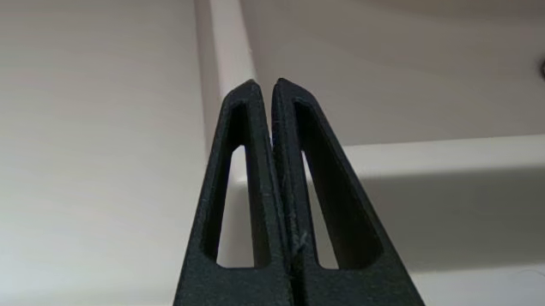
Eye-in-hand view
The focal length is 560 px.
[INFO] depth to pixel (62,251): 23.1 centimeters
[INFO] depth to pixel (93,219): 24.6 centimeters
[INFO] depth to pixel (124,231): 24.2 centimeters
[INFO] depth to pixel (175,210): 25.2 centimeters
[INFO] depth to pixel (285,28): 43.4 centimeters
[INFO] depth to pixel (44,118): 29.5 centimeters
